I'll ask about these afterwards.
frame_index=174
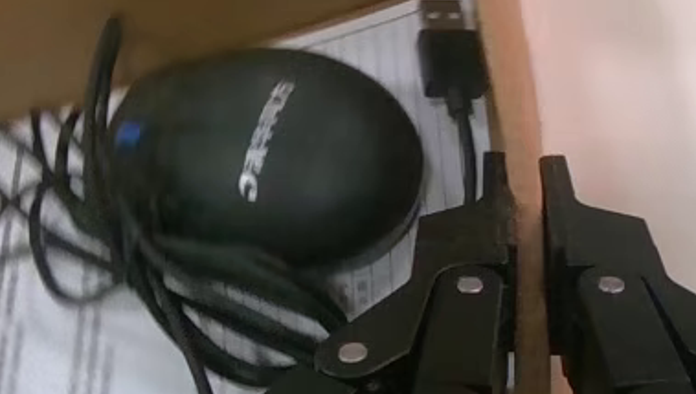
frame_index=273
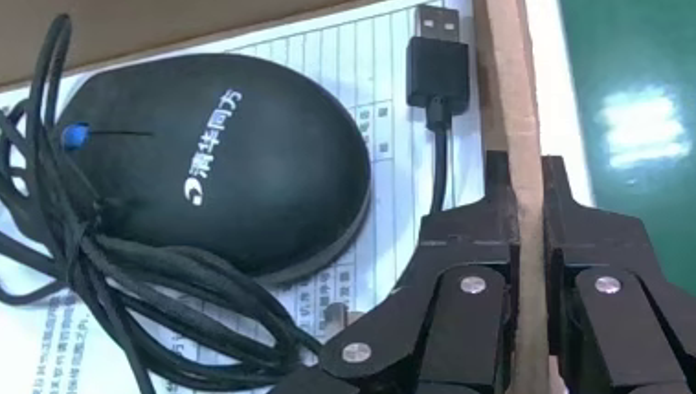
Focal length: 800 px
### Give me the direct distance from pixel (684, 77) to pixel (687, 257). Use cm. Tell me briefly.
Best guess: 21.0 centimeters.

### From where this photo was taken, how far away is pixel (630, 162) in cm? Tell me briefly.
Estimated at 83.4 centimeters.

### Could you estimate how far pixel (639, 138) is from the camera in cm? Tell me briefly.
84.0 centimeters.

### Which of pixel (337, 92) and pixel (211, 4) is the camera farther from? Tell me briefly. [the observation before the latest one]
Probably pixel (211, 4).

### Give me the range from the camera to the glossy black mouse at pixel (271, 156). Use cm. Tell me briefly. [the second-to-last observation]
20.4 centimeters, roughly.

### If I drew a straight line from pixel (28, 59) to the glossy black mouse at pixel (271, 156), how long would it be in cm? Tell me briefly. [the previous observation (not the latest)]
Just about 11.1 centimeters.

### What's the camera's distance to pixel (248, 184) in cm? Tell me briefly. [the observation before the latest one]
The depth is 20.4 centimeters.

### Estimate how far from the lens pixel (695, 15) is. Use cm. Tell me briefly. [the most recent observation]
About 87.0 centimeters.

